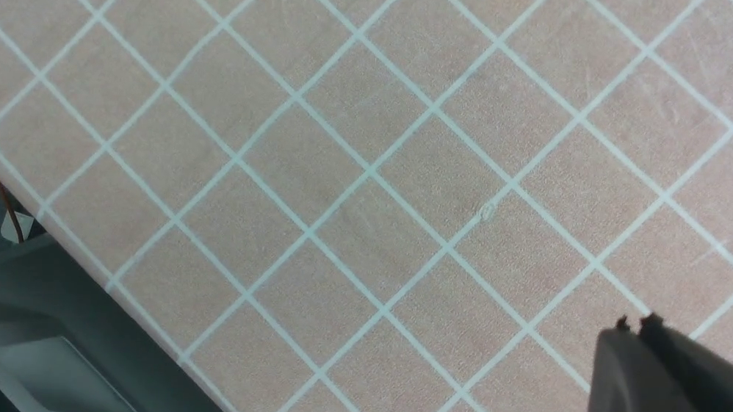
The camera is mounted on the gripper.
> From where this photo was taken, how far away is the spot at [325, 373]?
301 mm, roughly.
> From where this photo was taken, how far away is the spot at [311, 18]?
314 mm, roughly.
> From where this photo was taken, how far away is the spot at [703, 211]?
284 mm, roughly.
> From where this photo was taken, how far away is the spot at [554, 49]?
298 mm, roughly.
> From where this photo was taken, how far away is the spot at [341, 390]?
300 mm, roughly.
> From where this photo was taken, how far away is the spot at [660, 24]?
292 mm, roughly.
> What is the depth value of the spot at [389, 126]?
The spot at [389, 126] sits about 306 mm away.
